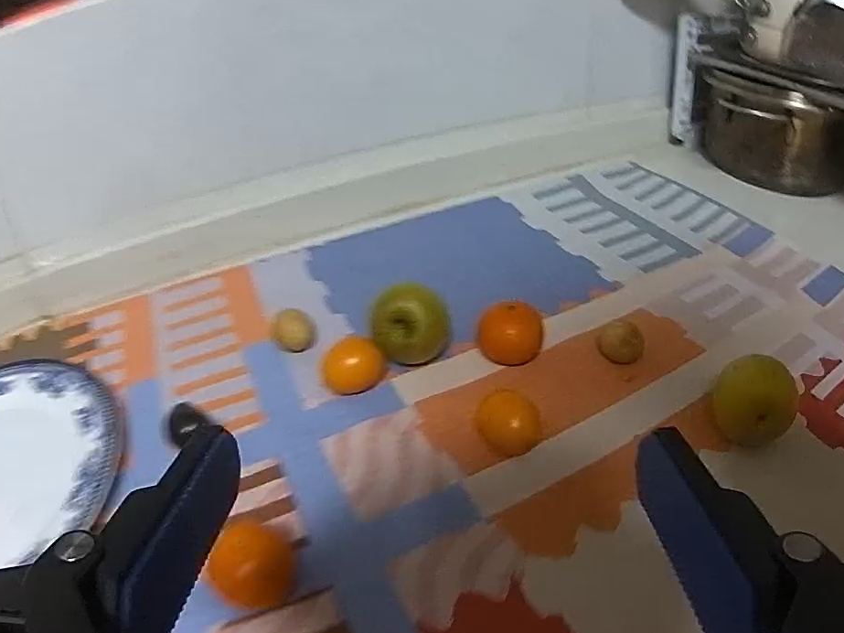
In the image, should the blue-rimmed white plate at 9,466 move up or down to reach the green apple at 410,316?
Answer: Up
To get to the green apple in this view, which way must the blue-rimmed white plate at 9,466 slide, left or right?
Answer: Right
Estimate the width of the green apple: is it below 7.5 centimetres? Reply YES or NO.
Answer: YES
